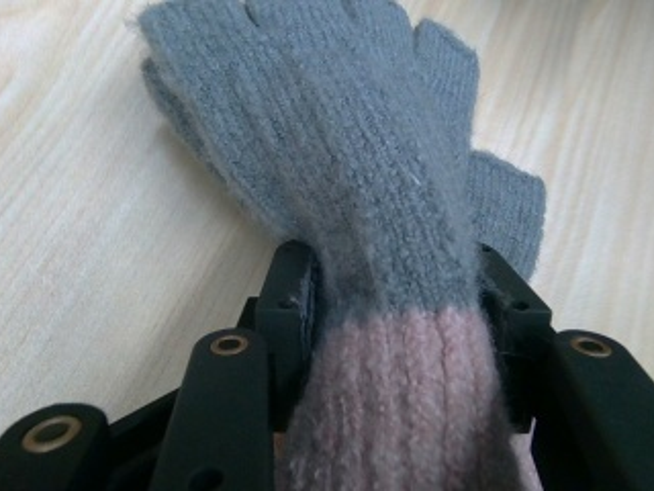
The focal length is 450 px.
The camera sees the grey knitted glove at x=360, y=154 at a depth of 8.1 centimeters.
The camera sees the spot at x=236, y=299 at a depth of 12.2 centimeters.
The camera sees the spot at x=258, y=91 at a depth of 9.0 centimeters.
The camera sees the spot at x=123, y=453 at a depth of 6.3 centimeters.
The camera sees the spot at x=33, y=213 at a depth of 11.7 centimeters.
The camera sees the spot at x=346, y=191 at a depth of 8.1 centimeters.
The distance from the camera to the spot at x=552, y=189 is 15.5 centimeters.
